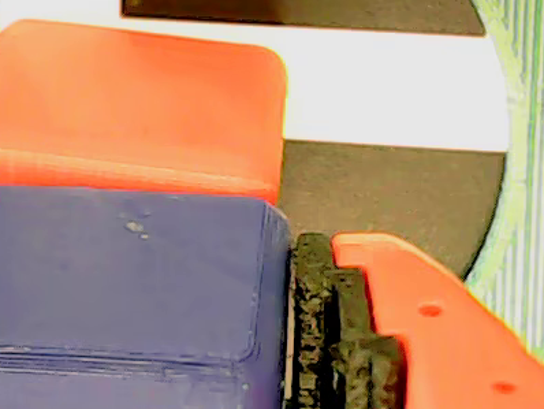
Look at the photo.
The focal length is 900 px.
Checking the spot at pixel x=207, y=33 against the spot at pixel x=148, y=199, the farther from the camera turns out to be the spot at pixel x=207, y=33.
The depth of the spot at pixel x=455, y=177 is 21.3 centimetres.
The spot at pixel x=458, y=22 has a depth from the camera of 20.1 centimetres.
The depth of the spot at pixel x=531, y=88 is 20.4 centimetres.
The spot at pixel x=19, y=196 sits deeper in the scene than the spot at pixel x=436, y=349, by 3.4 centimetres.
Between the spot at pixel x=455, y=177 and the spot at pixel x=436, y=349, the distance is 11.5 centimetres.
